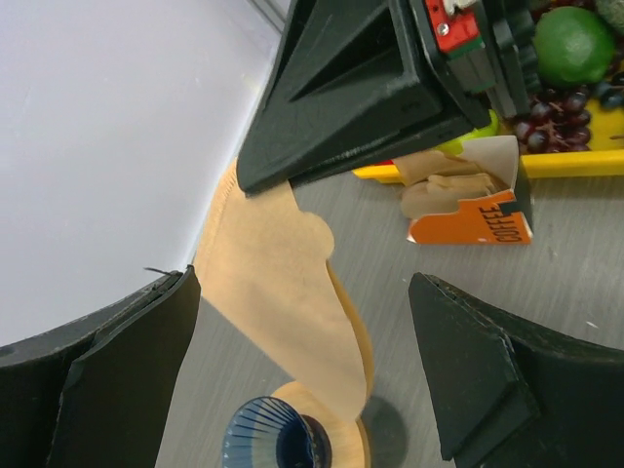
Sideways distance, fingertips to the orange box at (499, 218) (cm)? Tell me briefly. Maybe 18.1 cm right.
How far forward is the green fruit at (575, 43), measured from the fingertips along where the gripper points (cm)? Tell me briefly. About 28.5 cm along the axis.
What forward advance puts the fingertips level with the orange box at (499, 218) (cm)? Tell me briefly. 16.0 cm.
left or right of the gripper, the green fruit at (575, 43)? Tell me briefly. Going by the photo, right.
